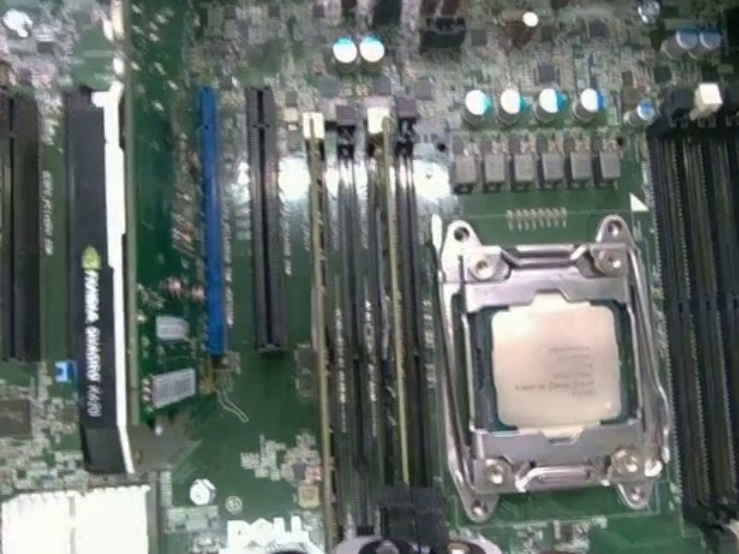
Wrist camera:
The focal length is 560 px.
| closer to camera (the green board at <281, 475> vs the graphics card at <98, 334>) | the graphics card |
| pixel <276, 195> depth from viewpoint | 0.195 m |
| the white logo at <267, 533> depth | 0.184 m |
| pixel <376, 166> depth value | 0.197 m |
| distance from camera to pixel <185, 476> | 0.186 m |
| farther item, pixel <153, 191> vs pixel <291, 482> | pixel <291, 482> |
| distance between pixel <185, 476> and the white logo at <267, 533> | 0.033 m |
